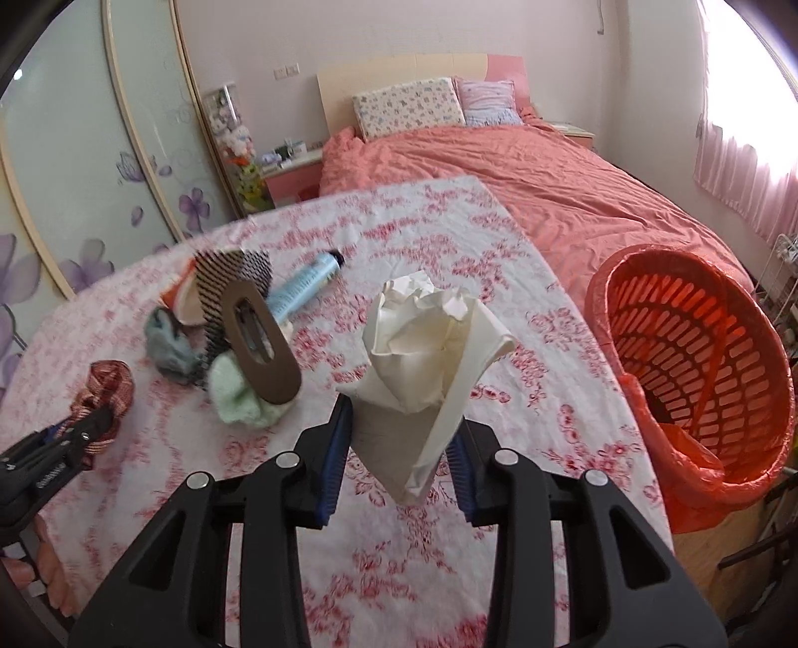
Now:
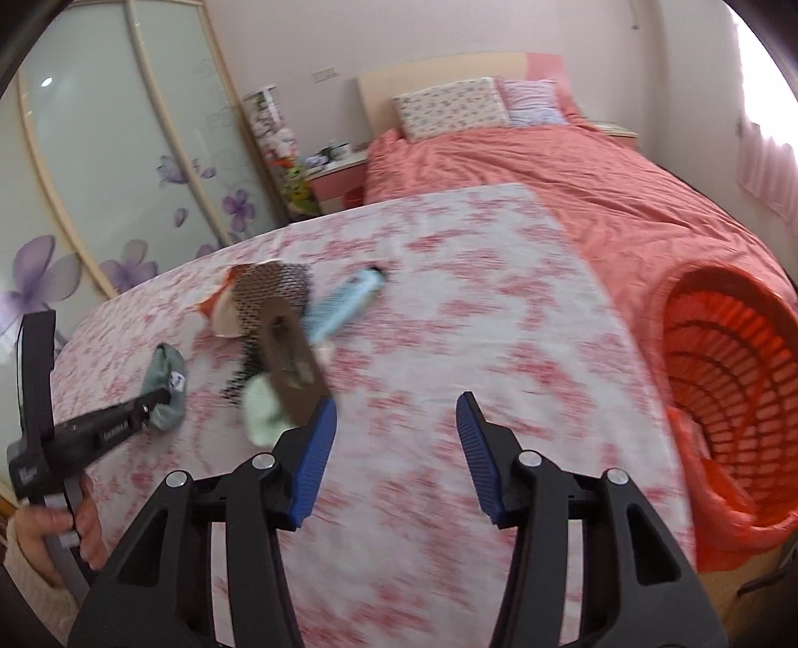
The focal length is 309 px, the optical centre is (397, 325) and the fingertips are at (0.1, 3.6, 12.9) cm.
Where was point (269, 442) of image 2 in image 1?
[235, 418]
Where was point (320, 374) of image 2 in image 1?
[283, 349]
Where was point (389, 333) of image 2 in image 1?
[348, 313]
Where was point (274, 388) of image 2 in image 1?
[239, 365]
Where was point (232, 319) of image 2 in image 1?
[195, 305]
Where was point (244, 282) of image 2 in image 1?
[206, 270]
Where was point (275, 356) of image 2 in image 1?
[239, 336]
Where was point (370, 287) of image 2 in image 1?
[329, 271]
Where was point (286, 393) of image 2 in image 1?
[250, 370]
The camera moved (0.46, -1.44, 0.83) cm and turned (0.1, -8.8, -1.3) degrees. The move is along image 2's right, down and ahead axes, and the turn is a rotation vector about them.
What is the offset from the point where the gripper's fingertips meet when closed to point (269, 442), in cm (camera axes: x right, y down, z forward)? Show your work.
Same point in image 1: (235, 418)
Lens distortion: too large to triangulate
Estimated depth ≈ 14.9 cm
Right of the camera ≈ -7.0 cm
Down from the camera ≈ 6.4 cm
Offset = (right, down, depth) − fingertips = (-7.0, 6.4, 14.9) − (0.1, 3.6, 12.9) = (-7.1, 2.8, 2.0) cm
Would the fingertips close on that exact spot? no
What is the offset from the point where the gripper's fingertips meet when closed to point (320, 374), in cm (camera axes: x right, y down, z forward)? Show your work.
Same point in image 1: (283, 349)
Lens distortion: small
Without the rotation = (283, 349) rotated by (-0.1, 8.8, 1.3) degrees = (334, 347)
Disparity in y = 347 − 374 = -27 px
Pixels from centre = 347 − 325 = 22 px
Depth = (focal length × move down − pixels from centre × move ahead) / disparity = (309 × (-1.44) − 22 × 0.83) / (-27) = (-444.96 − 18.26) / (-27) = -463.22 / (-27) = 17.2 cm
Right of the camera ≈ -4.4 cm
Down from the camera ≈ 2.8 cm
Offset = (right, down, depth) − fingertips = (-4.4, 2.8, 17.2) − (0.1, 3.6, 12.9) = (-4.5, -0.8, 4.3) cm
Would the fingertips close on that exact spot? no
